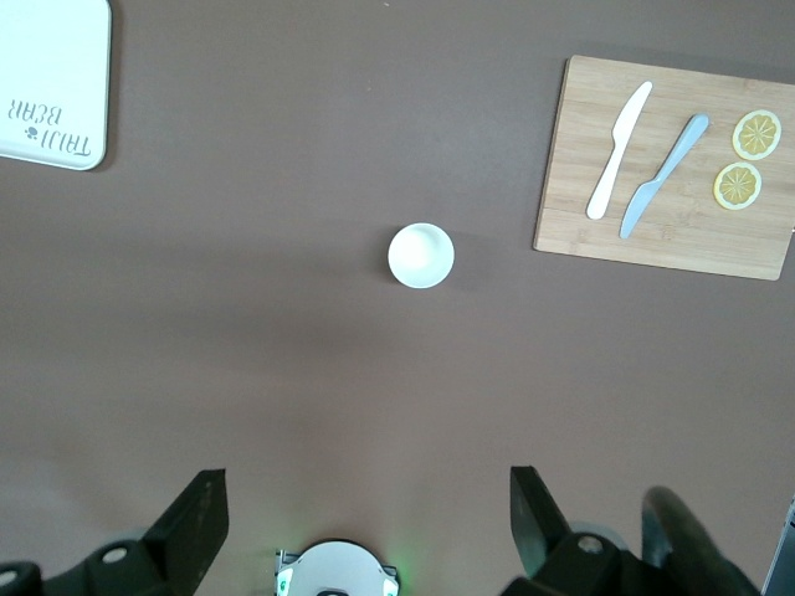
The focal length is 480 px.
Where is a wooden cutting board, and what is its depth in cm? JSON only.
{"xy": [708, 230], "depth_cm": 62.8}
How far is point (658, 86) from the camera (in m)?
0.592
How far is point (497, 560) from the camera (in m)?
0.748
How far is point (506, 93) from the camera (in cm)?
59.9
